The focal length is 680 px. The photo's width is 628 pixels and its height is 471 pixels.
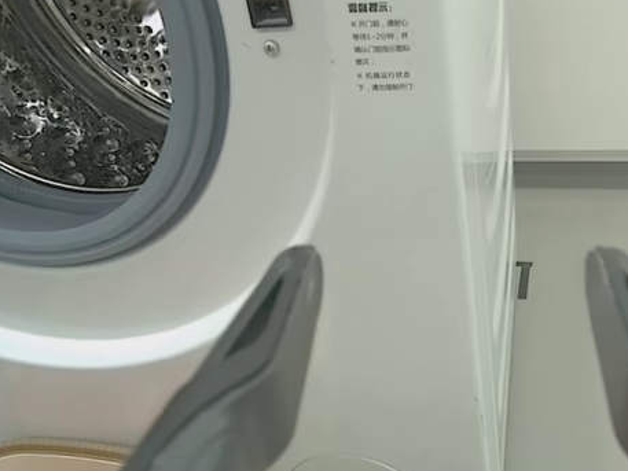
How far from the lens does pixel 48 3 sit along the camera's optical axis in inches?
29.47

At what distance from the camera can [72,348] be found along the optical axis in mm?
511

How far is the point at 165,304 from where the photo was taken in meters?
0.471

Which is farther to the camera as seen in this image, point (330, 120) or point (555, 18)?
point (555, 18)

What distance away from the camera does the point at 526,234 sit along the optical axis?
90.5 cm

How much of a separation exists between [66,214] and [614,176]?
0.808 meters

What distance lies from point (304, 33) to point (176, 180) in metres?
0.121

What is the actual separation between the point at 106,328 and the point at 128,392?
0.047 m

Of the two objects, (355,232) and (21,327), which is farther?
(21,327)

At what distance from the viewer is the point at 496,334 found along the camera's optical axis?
52.9cm

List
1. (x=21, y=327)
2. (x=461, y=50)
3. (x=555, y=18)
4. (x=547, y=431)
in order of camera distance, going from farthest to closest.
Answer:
(x=555, y=18)
(x=547, y=431)
(x=21, y=327)
(x=461, y=50)

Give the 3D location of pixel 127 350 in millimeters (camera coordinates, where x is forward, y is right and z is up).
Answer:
(491, -125, -78)

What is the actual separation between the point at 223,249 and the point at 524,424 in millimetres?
373

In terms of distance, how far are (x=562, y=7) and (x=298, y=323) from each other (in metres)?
0.855

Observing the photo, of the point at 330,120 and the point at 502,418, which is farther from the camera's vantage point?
the point at 502,418

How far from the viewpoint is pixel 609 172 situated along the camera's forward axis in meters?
1.001

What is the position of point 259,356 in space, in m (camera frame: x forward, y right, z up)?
(0.081, -0.006, -0.014)

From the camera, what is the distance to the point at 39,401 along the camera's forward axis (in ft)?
1.765

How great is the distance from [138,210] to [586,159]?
72.4cm

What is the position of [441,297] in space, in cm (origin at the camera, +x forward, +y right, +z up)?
(38.6, 7.3, -3.6)

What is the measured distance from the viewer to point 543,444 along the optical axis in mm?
617

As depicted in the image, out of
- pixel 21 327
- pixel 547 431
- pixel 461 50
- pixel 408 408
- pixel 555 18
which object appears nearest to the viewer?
pixel 461 50

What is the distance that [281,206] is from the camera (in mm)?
399
